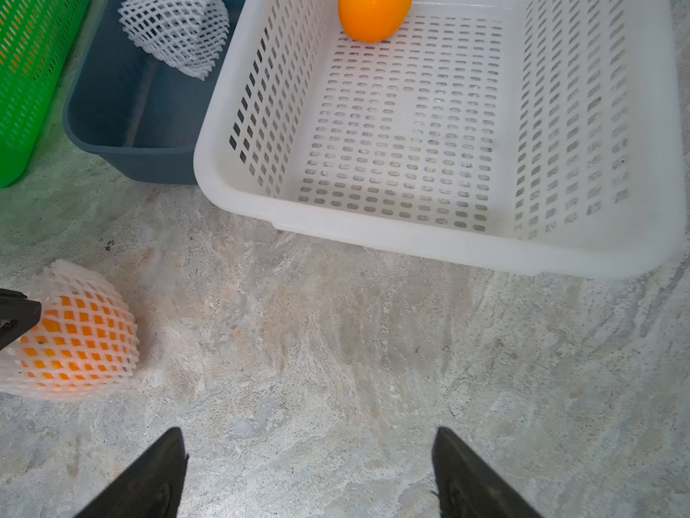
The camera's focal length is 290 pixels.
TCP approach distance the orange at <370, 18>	30.4 centimeters.
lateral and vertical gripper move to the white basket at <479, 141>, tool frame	Right 16.4 centimeters and up 6.9 centimeters.
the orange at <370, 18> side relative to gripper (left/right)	Right.
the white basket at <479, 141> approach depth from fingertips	23.8 centimeters.
